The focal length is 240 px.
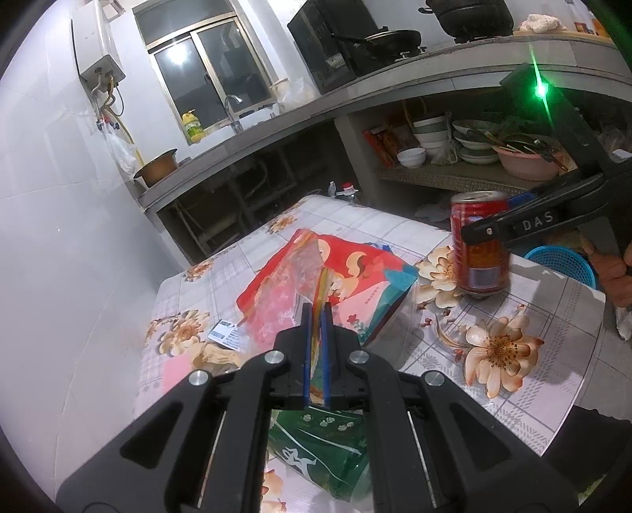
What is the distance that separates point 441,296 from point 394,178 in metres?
0.872

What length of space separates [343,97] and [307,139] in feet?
2.153

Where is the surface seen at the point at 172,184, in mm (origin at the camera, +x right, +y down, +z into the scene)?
(-642, -298, 909)

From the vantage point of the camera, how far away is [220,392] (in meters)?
0.067

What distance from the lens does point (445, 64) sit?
0.398 meters

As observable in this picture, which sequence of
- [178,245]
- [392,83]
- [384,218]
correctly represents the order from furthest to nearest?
1. [178,245]
2. [392,83]
3. [384,218]

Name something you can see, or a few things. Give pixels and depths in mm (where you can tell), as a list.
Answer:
- small printed card (227,334): 261 mm
- red snack packet (356,268): 218 mm
- clear plastic bag (284,292)
- can (480,257): 181 mm
- floral tablecloth (514,395)
- green packet (316,442): 112 mm

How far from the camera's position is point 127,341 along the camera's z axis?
353 mm

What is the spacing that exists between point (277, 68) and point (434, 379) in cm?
193.4

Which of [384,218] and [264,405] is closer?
[264,405]

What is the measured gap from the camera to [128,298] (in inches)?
17.96

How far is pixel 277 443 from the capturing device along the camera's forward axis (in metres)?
0.126

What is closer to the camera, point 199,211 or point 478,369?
point 478,369

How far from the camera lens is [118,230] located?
1.845 ft

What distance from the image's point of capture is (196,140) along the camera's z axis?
1.331 metres

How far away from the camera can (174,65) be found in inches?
45.07

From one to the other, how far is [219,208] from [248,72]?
1.087m

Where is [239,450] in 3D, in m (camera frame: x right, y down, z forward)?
(-0.018, 0.047, 0.040)
